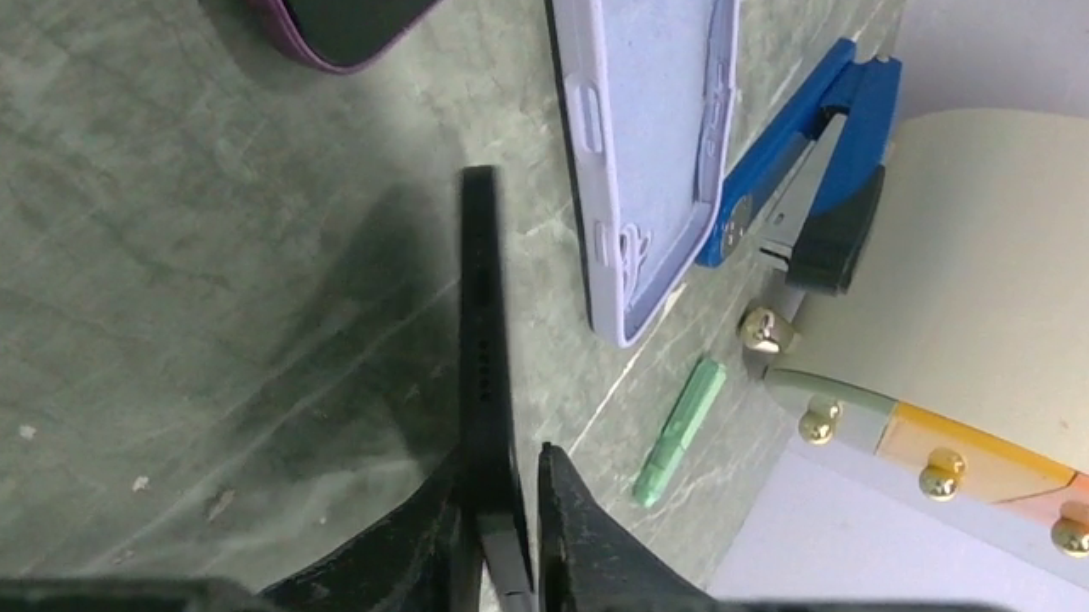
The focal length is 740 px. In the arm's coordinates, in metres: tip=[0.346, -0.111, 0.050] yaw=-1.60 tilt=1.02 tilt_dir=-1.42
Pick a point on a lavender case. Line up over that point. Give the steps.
Lavender case: pixel (643, 9)
Going straight down, the gripper lands at: (374, 386)
Error right in the picture ≈ 0.103 m
Error up in the picture ≈ 0.056 m
Picture right, in the arm's axes = (cos(yaw), sin(yaw)) = (cos(-1.60), sin(-1.60)) = (-0.029, -1.000)
Picture up, in the arm's axes = (-sin(yaw), cos(yaw)) = (1.000, -0.029)
Move = error right × picture right + error up × picture up = 0.103 × (-0.029, -1.000) + 0.056 × (1.000, -0.029) = (0.053, -0.105) m
Target = tip + move = (0.346, -0.111) + (0.053, -0.105) = (0.399, -0.216) m
Distance to move = √(0.053² + (-0.105)²) = 0.118 m
Already lined up (within 0.02 m)? 0.118 ≥ 0.02, so no
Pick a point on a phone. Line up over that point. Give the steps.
Phone: pixel (337, 4)
Going straight down, the gripper lands at: (374, 386)
Error right in the picture ≈ -0.003 m
Error up in the picture ≈ 0.082 m
Picture right, in the arm's axes = (cos(yaw), sin(yaw)) = (cos(-1.60), sin(-1.60)) = (-0.029, -1.000)
Picture up, in the arm's axes = (-sin(yaw), cos(yaw)) = (1.000, -0.029)
Move = error right × picture right + error up × picture up = -0.003 × (-0.029, -1.000) + 0.082 × (1.000, -0.029) = (0.082, 0.001) m
Target = tip + move = (0.346, -0.111) + (0.082, 0.001) = (0.428, -0.110) m
Distance to move = √(0.082² + 0.001²) = 0.082 m
Already lined up (within 0.02 m)? 0.082 ≥ 0.02, so no
